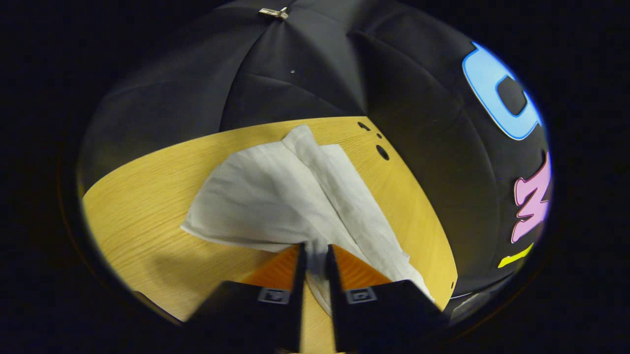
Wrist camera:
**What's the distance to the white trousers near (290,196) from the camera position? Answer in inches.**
About 6.0 in

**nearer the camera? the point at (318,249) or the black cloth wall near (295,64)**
The point at (318,249)

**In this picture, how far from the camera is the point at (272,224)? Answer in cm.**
About 12.4 cm

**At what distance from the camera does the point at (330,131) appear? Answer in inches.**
About 11.0 in

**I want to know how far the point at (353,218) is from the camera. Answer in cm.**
About 18.1 cm

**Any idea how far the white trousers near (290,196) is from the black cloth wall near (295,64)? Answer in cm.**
About 47.1 cm

